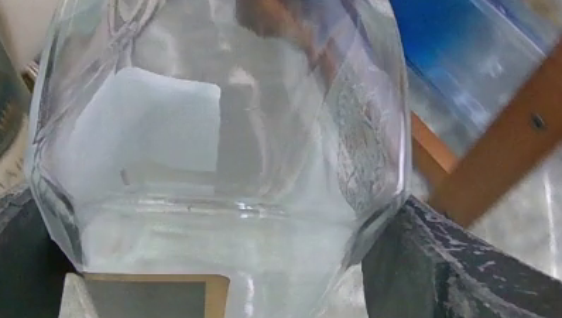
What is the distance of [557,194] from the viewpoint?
0.40 meters

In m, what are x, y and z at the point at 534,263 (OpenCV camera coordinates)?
(0.149, 0.061, 0.375)

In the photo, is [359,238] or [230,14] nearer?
[230,14]

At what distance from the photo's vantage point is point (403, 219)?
0.371ft

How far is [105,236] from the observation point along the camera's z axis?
0.10 m

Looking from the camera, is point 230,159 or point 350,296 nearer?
point 230,159

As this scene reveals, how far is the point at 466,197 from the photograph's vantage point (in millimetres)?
343

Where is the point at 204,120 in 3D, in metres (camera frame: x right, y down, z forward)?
(-0.012, -0.006, 0.091)

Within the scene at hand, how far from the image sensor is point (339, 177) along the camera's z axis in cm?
10.1

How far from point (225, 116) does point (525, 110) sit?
0.704 feet

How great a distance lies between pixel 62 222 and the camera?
9.9 cm

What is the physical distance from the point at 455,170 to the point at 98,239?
0.27m

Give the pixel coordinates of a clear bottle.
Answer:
(215,106)

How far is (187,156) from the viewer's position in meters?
0.09

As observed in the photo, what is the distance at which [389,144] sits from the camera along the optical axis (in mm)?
107

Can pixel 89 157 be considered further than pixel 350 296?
No

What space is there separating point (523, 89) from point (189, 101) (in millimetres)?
212
